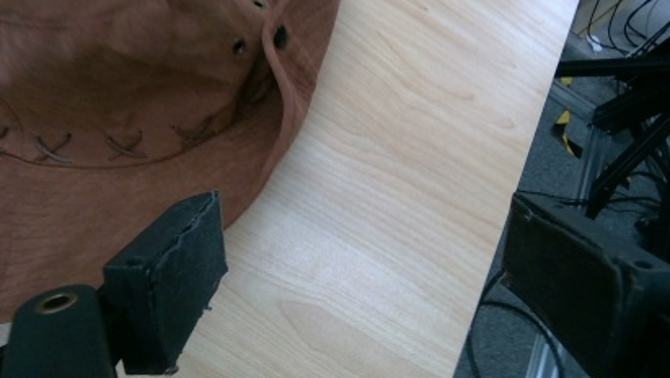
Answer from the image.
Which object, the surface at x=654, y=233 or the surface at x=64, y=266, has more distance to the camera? As for the surface at x=654, y=233 and the surface at x=64, y=266, the farther away is the surface at x=654, y=233.
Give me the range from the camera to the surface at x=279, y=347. In this image, the depth of the surface at x=279, y=347 is roughly 21 centimetres.
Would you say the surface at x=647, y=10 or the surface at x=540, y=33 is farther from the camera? Ranking the surface at x=647, y=10 and the surface at x=540, y=33 by depth, the farther comes out as the surface at x=647, y=10.
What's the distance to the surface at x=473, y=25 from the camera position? From where the picture was taken, the surface at x=473, y=25 is about 33 centimetres away.
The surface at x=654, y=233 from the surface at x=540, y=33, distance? Straight-line distance, the surface at x=654, y=233 to the surface at x=540, y=33: 106 centimetres.
